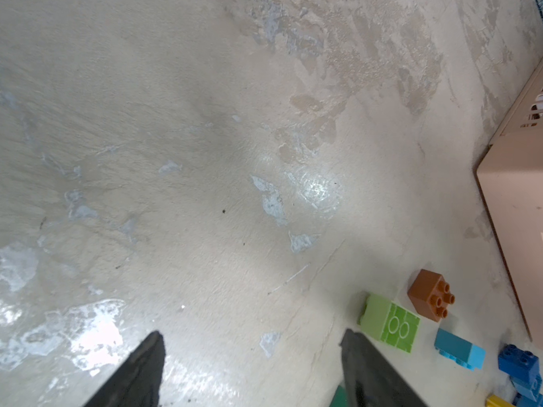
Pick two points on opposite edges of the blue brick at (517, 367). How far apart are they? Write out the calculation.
True span ≈ 3.7 cm
Edges: (512, 377), (526, 351)
Span in the image = √((526 − 512)² + (377 − 351)²) = 30 px
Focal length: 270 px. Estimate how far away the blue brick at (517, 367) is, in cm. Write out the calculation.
Distance from the camera = focal length × true span / span in the image = 270 × 3.7 / 30 = 33.3 cm
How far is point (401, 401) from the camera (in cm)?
6.5
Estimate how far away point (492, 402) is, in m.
0.342
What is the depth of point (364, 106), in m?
0.219
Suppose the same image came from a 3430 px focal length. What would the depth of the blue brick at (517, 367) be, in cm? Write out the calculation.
Distance from the camera = focal length × true span / span in the image = 3430 × 3.7 / 30 = 423.0 cm
